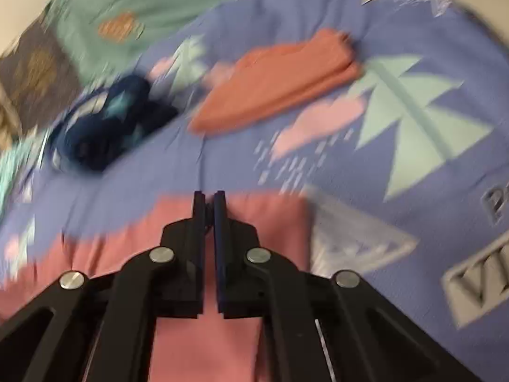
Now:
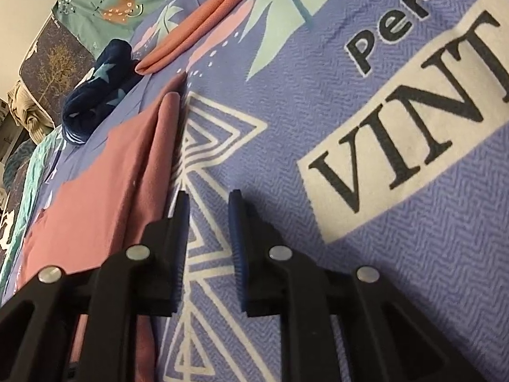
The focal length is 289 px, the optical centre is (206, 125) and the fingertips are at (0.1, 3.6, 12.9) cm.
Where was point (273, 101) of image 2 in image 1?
[423, 225]
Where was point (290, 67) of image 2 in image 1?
[437, 200]
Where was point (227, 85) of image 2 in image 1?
[363, 195]
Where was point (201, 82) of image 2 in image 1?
[322, 178]
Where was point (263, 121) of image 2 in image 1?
[414, 240]
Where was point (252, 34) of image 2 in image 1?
[377, 146]
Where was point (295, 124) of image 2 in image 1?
[442, 246]
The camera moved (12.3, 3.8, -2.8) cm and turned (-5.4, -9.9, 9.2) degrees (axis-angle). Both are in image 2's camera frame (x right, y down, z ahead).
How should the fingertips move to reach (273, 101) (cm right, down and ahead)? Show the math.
In image 1: (423, 225)
Lens distortion: too large to triangulate
Depth by eye: about 13.3 cm
Right of the camera = (x - centre x) * depth / focal length = (273 - 206) * 13.3 / 289 = 3.1 cm
Down from the camera = (y - centre y) * depth / focal length = (101 - 125) * 13.3 / 289 = -1.1 cm
From the fingertips = (right, down, depth) - fingertips = (3.1, -1.1, 13.3) - (0.1, 3.6, 12.9) = (3.0, -4.7, 0.4) cm
Is that point where the fingertips would close? no
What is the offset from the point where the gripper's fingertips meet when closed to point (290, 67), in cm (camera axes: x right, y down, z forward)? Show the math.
In image 1: (437, 200)
Lens distortion: too large to triangulate
Depth by eye: about 13.1 cm
Right of the camera: about 4.0 cm
Down from the camera: about -2.8 cm
From the fingertips = (right, down, depth) - fingertips = (4.0, -2.8, 13.1) - (0.1, 3.6, 12.9) = (3.9, -6.4, 0.2) cm
Is that point where the fingertips would close? no
